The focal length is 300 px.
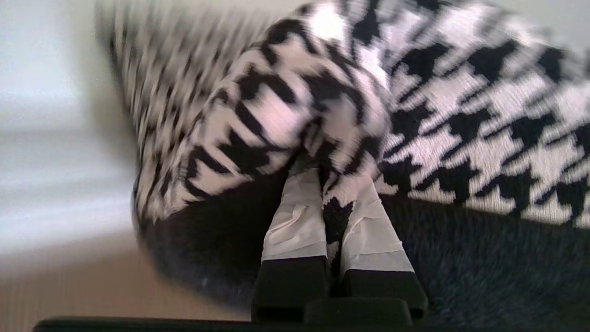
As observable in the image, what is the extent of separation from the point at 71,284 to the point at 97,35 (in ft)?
0.73

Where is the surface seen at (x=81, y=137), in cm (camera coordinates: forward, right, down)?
(25.1, -18.0, -2.9)

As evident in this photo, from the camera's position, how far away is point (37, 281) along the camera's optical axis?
0.25 m

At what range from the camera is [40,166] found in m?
0.23

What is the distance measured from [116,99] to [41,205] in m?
0.10

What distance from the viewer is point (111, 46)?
0.28 metres

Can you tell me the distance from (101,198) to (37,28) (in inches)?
6.11

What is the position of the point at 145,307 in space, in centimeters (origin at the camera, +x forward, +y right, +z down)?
(27.7, -13.9, 12.6)

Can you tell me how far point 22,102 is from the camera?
0.778 ft

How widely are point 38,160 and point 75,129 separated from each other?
3.5cm

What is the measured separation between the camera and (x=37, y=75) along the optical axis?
9.70 inches

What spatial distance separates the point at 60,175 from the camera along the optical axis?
0.24 metres

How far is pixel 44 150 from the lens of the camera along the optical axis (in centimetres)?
23.7

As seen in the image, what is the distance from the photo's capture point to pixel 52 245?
0.25 m
